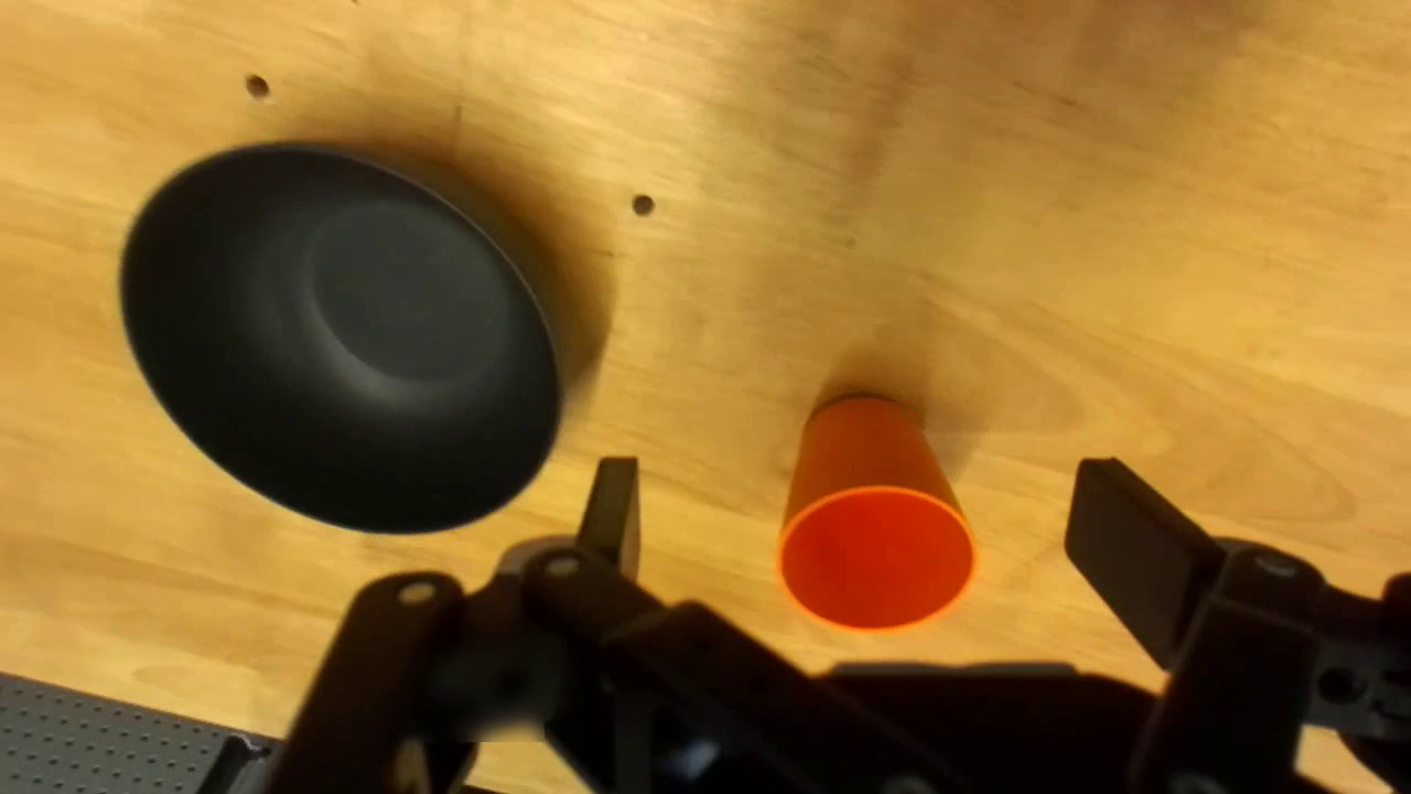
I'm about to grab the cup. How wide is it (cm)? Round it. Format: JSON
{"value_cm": 7}
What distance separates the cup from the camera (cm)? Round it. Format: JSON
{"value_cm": 37}
